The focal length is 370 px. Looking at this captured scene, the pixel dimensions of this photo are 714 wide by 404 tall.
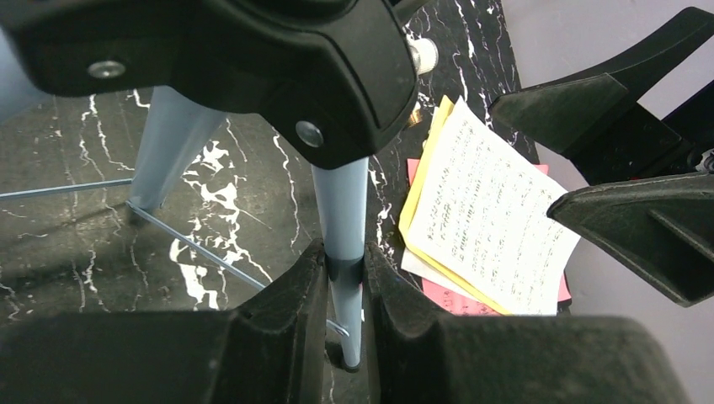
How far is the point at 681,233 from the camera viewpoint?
150 mm

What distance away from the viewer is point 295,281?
100 mm

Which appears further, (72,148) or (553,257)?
(553,257)

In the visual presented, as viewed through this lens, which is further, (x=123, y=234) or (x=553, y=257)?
(x=553, y=257)

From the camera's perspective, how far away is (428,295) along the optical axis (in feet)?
1.32

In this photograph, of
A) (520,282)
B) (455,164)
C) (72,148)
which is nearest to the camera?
(72,148)

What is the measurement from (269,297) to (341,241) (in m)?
0.03

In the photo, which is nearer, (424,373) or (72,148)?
(424,373)

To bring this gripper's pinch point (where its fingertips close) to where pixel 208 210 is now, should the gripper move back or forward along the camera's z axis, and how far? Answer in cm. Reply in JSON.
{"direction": "forward", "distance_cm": 13.7}

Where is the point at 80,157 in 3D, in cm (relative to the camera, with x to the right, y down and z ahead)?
(-18.4, -3.2, 24.5)

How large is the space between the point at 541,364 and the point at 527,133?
8.95 inches

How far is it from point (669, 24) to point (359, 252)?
233 millimetres

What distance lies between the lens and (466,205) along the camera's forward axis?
17.86 inches

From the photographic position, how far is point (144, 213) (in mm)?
258

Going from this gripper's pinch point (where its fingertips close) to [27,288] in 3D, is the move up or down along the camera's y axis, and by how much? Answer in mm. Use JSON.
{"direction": "down", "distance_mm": 33}

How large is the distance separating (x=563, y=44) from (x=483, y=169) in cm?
25.6

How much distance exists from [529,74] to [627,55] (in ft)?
1.39

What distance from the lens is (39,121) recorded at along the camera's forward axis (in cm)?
23.6

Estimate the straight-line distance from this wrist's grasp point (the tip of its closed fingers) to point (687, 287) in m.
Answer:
0.15

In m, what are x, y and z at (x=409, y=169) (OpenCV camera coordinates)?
(0.067, -0.041, 0.412)

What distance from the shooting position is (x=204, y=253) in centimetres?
27.9

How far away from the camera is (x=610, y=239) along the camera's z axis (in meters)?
0.16

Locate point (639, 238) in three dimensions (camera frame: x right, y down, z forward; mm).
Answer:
(125, 14, 156)

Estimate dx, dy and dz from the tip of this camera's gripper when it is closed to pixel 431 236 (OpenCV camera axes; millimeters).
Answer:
(93, 17, 259)

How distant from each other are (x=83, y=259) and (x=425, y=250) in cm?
30.5

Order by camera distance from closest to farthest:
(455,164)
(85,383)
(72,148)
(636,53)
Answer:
(85,383), (636,53), (72,148), (455,164)

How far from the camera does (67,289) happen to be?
231mm
